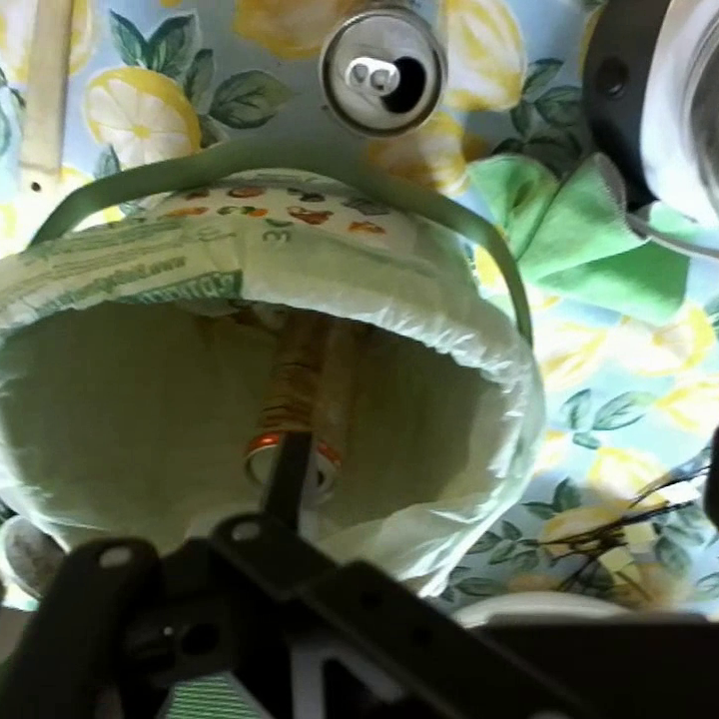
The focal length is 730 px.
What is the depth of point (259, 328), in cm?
52.2
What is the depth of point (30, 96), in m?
0.487
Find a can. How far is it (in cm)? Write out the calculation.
Pixel: (380, 66)
Edge pixels: (326, 99), (438, 43)
Apparent span = √((438 - 326)² + (99 - 43)²) = 125 px
Actual span ≈ 5.4 cm
Depth = focal length · actual span / apparent span = 730 · 5.4 / 125 = 31.5 cm
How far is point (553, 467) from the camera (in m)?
0.626
